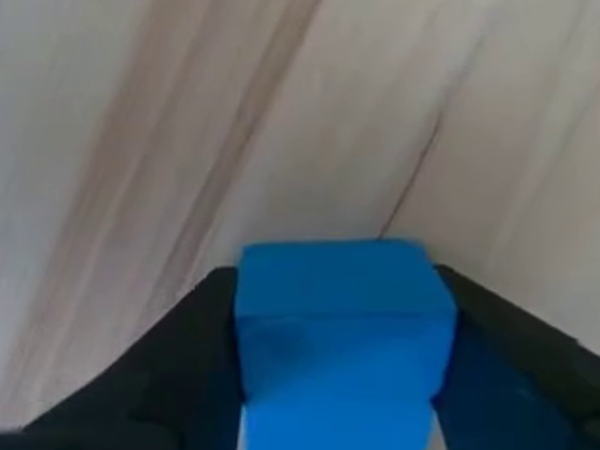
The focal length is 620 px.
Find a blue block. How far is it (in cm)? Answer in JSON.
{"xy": [344, 367], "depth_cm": 8.6}
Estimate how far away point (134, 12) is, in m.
0.090
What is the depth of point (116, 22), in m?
0.090
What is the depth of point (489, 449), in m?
0.073
